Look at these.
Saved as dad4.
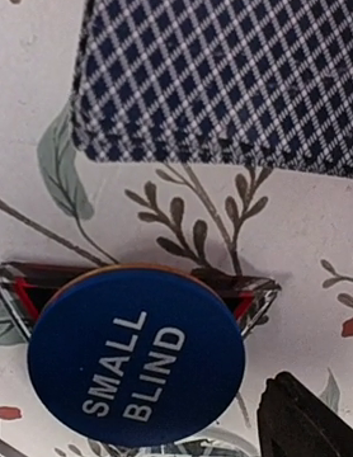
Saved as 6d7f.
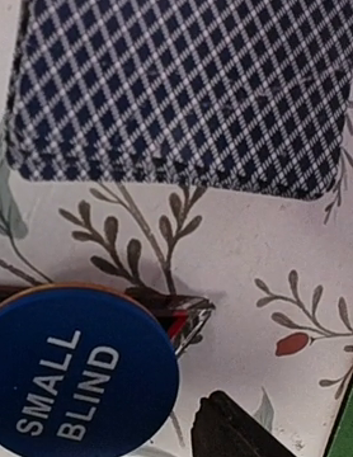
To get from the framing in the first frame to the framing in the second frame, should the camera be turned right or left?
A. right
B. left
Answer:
A. right
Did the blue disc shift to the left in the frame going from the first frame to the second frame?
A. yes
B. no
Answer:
A. yes
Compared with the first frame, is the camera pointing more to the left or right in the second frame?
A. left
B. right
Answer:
B. right
